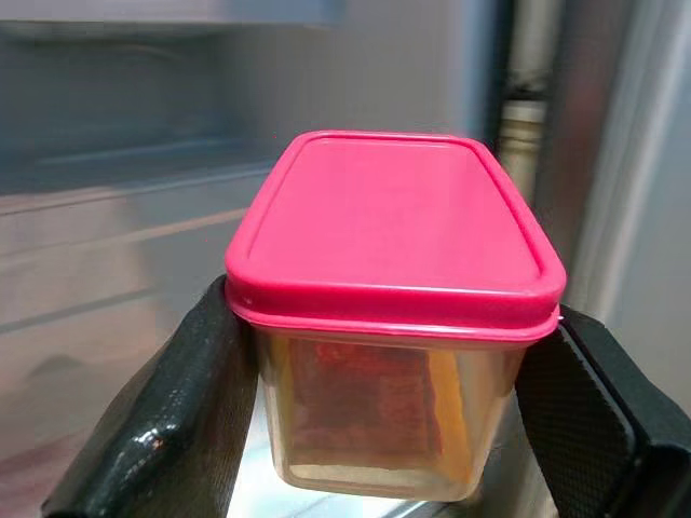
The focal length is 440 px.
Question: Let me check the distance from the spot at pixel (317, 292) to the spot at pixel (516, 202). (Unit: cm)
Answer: 5.4 cm

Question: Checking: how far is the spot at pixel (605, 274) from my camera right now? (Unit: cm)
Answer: 26.8 cm

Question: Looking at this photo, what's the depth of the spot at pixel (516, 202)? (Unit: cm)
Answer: 9.9 cm

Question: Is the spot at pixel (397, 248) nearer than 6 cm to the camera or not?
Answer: No

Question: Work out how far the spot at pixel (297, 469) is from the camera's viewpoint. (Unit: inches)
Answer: 4.2 in

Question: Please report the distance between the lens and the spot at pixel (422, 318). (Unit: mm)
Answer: 70 mm

